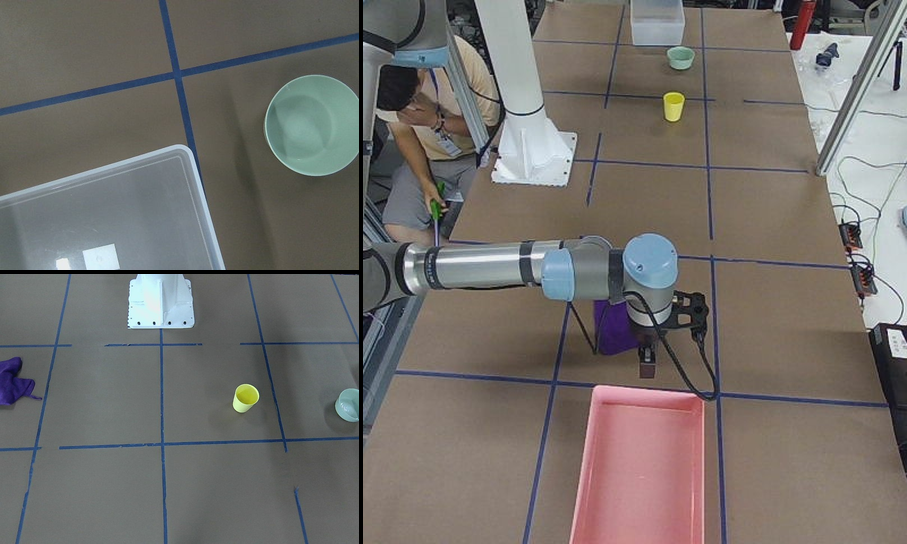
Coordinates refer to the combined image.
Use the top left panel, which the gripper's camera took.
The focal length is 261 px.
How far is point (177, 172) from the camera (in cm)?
35.2
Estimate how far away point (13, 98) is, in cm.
35.8
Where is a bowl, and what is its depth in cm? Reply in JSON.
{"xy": [312, 125], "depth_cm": 35.0}
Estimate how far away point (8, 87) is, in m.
0.358
